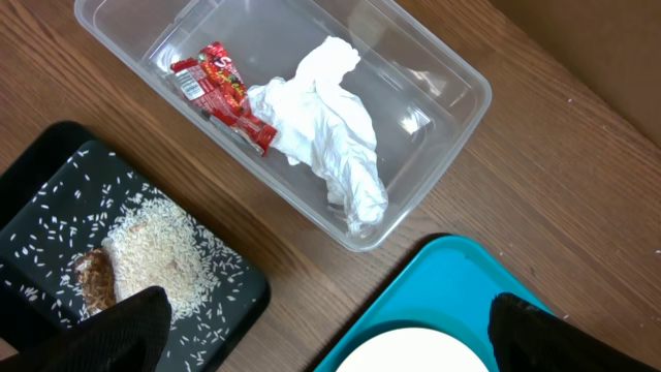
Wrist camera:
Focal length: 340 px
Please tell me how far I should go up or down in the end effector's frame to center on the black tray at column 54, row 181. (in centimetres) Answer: Down by 7.5 centimetres.
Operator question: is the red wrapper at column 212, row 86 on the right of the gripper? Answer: No.
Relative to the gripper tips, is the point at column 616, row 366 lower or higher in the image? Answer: Lower.
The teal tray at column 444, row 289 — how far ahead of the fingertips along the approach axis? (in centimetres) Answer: 21.4 centimetres.
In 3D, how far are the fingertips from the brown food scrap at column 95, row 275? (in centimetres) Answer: 32.8 centimetres.
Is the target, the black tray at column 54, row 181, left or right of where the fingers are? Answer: Left.
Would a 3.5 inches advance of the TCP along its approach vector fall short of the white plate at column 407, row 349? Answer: Yes.
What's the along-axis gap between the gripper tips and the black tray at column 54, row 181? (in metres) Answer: 0.243 metres.
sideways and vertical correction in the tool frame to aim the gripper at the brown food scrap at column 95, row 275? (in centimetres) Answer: Left by 23.0 centimetres, down by 14.7 centimetres.
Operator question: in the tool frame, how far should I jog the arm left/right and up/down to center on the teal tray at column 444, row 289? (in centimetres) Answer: Right by 12.5 centimetres, down by 19.4 centimetres.
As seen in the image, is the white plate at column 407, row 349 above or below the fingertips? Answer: Below.
